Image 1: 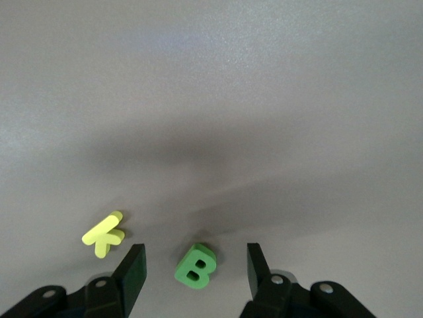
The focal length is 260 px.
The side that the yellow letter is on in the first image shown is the left.
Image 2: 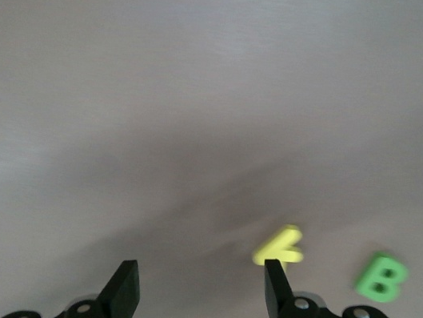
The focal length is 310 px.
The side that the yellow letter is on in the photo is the right.
